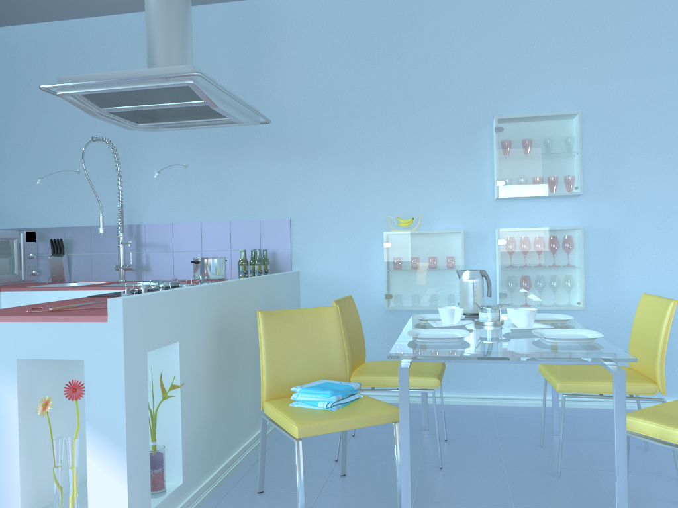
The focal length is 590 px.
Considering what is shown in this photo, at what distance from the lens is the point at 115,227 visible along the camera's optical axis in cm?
385

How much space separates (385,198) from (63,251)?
84.4 inches

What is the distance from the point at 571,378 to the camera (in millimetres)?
2384

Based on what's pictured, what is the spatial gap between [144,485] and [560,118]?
2.68 meters

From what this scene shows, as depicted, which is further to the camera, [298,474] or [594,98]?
[594,98]

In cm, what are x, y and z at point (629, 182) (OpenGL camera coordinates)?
(161, 39, -325)

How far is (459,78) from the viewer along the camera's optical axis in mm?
3427

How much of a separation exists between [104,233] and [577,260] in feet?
9.13

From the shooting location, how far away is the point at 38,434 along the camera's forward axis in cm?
185

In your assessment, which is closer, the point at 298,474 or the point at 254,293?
the point at 298,474

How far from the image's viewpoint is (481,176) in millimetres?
3410

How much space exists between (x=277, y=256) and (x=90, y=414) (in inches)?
78.8

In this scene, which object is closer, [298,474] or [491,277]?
[298,474]

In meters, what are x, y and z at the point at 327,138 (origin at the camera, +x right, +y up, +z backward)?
(-0.07, 0.70, -3.58)

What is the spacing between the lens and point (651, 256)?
3239 mm

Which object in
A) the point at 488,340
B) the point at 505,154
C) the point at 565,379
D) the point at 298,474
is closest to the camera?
the point at 298,474

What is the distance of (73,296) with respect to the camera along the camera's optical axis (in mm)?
3260

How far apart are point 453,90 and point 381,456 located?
2.09 meters

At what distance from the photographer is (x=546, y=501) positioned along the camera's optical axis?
2116 mm

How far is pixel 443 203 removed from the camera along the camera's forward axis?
3453 millimetres

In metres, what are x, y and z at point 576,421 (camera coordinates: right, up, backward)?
(1.24, -0.87, -3.06)

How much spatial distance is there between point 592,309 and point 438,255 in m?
0.92

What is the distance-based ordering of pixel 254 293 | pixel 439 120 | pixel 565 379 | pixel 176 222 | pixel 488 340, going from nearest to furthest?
pixel 488 340 → pixel 565 379 → pixel 254 293 → pixel 439 120 → pixel 176 222
